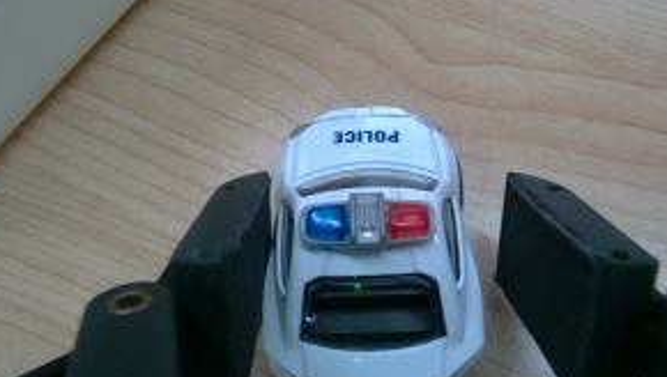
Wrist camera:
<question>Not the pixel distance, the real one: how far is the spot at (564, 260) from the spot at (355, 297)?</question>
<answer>3.3 cm</answer>
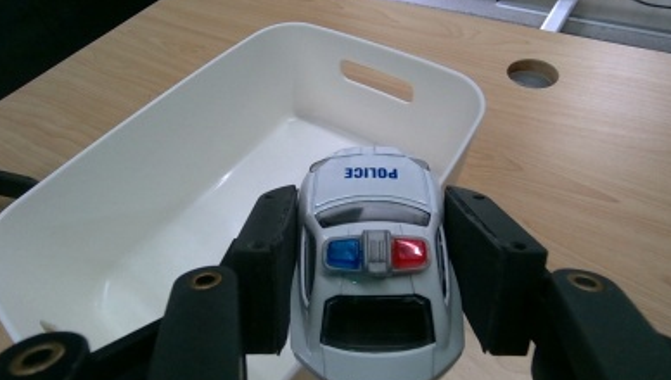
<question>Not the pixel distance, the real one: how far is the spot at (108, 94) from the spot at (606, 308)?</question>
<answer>51.1 cm</answer>
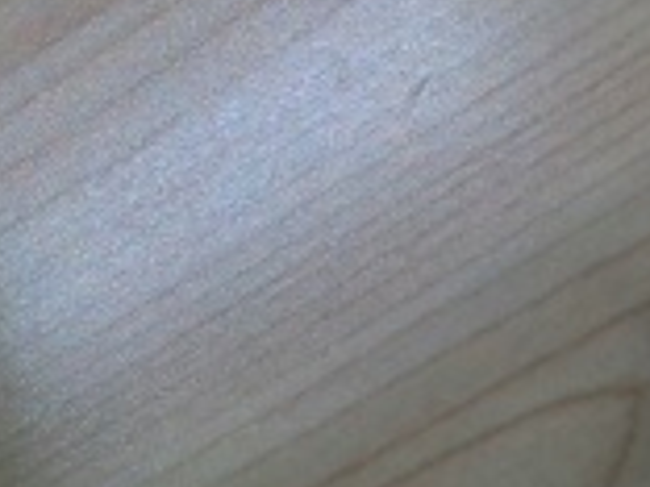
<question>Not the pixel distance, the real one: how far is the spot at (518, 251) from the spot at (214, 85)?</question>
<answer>4.1 cm</answer>
